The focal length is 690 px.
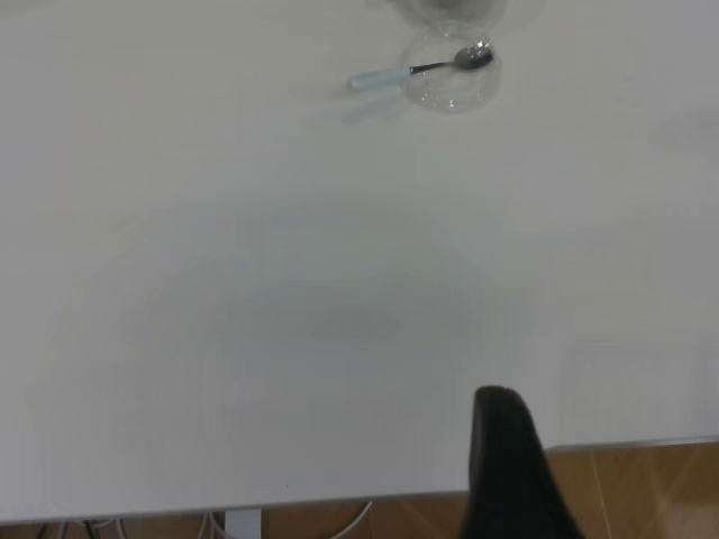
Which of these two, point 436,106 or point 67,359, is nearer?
point 67,359

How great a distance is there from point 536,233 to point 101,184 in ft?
1.120

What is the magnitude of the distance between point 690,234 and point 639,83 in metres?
0.145

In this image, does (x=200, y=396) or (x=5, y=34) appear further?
(x=5, y=34)

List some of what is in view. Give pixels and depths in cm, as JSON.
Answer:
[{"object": "blue spoon", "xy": [421, 70], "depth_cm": 58.9}, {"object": "cup lid", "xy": [452, 82], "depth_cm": 58.8}]

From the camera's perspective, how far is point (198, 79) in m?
0.591

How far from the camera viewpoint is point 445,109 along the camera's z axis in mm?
576

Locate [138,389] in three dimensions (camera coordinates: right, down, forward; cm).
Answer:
(-15.7, 7.7, 47.7)

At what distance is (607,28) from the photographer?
61.1 cm

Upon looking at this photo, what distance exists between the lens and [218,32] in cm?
61.4

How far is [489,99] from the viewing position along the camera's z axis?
580mm

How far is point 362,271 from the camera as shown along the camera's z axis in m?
0.513

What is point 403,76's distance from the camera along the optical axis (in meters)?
0.586

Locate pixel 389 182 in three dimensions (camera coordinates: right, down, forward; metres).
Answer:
(0.018, -0.076, 0.546)

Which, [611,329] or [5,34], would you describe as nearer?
[611,329]

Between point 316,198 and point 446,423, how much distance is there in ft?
0.662

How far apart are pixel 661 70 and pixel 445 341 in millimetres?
312

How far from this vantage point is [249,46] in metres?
0.606
